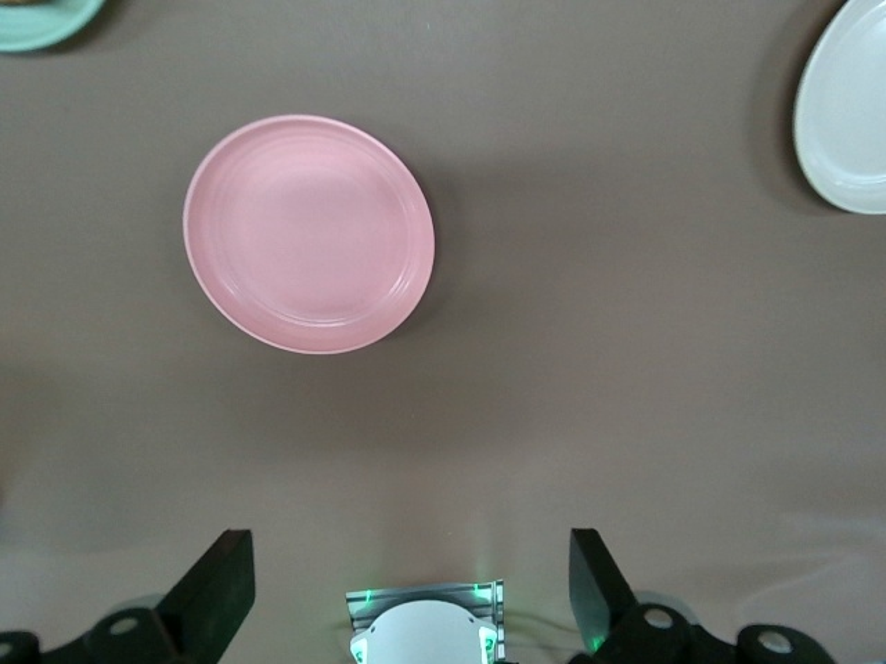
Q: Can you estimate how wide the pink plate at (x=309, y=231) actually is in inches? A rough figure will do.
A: 8 in.
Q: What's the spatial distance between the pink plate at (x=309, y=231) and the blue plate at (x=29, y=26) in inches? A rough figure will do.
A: 9 in.
